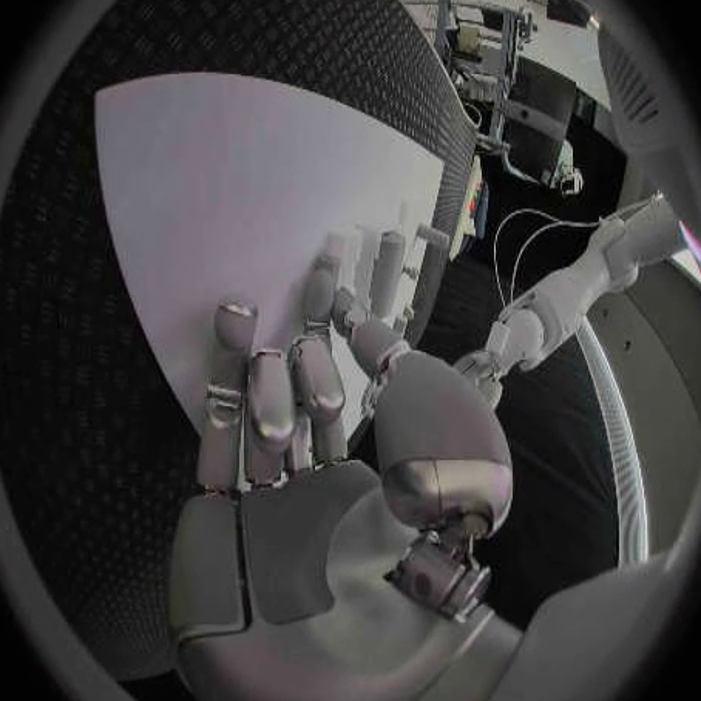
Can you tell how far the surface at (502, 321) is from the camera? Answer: About 34.4 cm
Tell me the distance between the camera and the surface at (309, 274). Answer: About 13.1 cm
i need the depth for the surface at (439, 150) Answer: About 24.2 cm
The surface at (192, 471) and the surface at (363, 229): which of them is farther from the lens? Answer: The surface at (363, 229)
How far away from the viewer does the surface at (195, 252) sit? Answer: About 6.5 cm
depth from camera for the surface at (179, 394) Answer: About 8.0 cm
